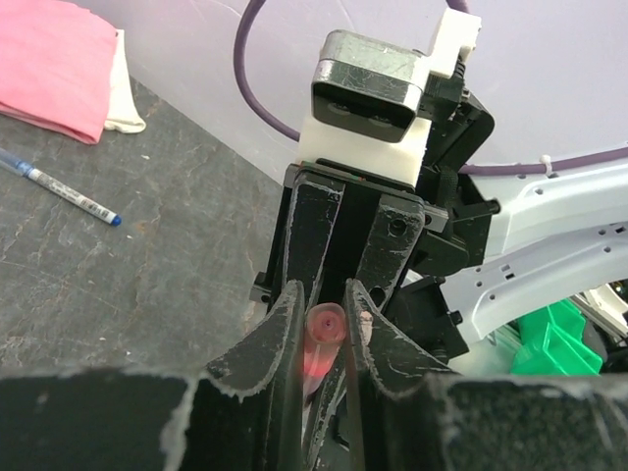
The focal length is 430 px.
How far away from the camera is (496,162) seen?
0.65 metres

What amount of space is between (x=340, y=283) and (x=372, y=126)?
2.94 inches

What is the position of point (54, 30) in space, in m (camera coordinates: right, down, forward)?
(-0.322, -0.254, 0.535)

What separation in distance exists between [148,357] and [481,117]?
0.33 metres

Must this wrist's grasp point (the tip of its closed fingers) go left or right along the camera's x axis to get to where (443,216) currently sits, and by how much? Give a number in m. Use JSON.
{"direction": "right", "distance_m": 0.057}

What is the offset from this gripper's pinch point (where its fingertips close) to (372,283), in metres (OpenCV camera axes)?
(0.022, 0.002, 0.040)

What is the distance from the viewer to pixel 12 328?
327mm

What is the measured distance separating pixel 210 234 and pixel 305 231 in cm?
35.4

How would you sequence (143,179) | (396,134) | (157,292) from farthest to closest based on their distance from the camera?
(143,179)
(157,292)
(396,134)

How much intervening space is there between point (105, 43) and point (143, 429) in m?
0.68

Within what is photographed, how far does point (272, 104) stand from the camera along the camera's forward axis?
67.5 cm

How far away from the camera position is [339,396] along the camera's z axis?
0.659 ft

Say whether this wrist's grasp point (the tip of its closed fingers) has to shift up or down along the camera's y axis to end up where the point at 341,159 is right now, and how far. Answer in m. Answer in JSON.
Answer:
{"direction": "up", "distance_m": 0.055}

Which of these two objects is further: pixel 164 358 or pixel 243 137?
pixel 243 137

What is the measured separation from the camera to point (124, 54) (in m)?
0.62

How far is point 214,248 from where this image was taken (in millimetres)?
510

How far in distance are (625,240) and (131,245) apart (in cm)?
46.8

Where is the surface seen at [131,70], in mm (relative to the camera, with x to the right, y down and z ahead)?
(-290, -264, 686)

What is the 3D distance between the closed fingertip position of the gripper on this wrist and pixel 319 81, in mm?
76

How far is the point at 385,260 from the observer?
187 mm

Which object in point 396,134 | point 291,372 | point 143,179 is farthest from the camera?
point 143,179

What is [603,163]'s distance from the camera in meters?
0.32

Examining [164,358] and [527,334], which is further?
[527,334]

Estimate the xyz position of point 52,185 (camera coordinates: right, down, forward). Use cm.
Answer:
(-25.7, -4.9, 42.6)

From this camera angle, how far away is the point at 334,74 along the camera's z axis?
15.6cm

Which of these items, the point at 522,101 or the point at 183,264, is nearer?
the point at 183,264

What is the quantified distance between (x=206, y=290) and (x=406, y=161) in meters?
0.32
